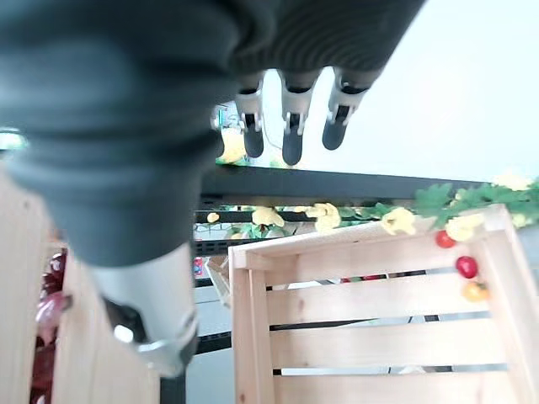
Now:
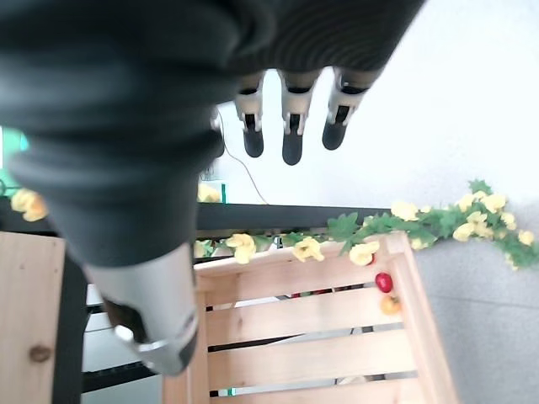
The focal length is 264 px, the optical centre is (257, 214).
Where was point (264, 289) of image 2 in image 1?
[327, 270]
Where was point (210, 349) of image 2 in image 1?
[271, 328]
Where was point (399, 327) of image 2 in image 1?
[485, 316]
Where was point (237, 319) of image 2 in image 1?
[298, 300]
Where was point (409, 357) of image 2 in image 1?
[499, 348]
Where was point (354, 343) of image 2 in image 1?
[430, 331]
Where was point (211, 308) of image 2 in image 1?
[271, 288]
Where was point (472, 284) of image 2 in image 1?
out of view
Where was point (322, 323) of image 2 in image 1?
[392, 308]
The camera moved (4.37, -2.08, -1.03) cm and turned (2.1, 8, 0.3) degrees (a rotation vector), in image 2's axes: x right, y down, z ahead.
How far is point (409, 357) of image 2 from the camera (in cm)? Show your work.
Match in image 1: (499, 348)
Lens distortion: small
Corrected for the turn = (499, 348) rotated by (-2.1, -8, -0.3) degrees = (443, 344)
Parallax in x = 443 - 409 = 34 px
Pixels from centre = 443 - 257 = 186 px
Depth = (focal length * move right - pixels from centre * move ahead) / parallax = (264 * 4.37 - 186 * (-1.03)) / 34 = (1153.68 - (-191.58)) / 34 = 1345.26 / 34 = 39.6 cm
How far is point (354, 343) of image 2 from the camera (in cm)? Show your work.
Match in image 1: (430, 331)
Lens distortion: small
Corrected for the turn = (430, 331) rotated by (-2.1, -8, -0.3) degrees = (384, 333)
Parallax in x = 384 - 354 = 30 px
Pixels from centre = 384 - 257 = 127 px
Depth = (focal length * move right - pixels from centre * move ahead) / parallax = (264 * 4.37 - 127 * (-1.03)) / 30 = (1153.68 - (-130.81)) / 30 = 1284.49 / 30 = 42.8 cm
